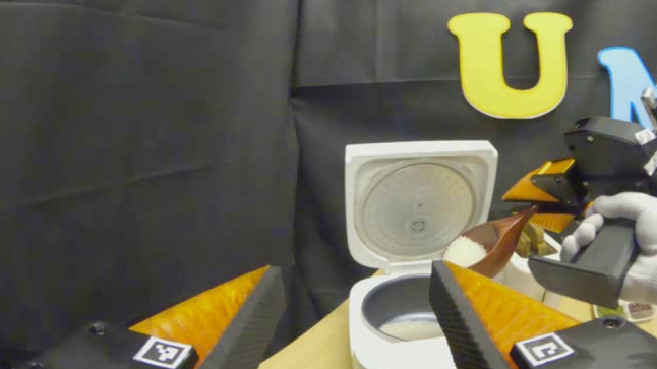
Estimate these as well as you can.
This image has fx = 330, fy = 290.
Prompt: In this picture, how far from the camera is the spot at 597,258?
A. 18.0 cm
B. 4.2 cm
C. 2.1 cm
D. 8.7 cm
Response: A

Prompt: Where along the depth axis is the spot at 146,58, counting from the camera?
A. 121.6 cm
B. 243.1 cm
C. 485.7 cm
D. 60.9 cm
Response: D

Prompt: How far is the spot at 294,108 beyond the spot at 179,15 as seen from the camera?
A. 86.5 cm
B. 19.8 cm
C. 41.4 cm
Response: C

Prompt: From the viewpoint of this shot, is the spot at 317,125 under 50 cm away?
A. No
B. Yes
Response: A

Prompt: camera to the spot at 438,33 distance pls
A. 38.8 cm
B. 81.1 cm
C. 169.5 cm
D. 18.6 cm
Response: B

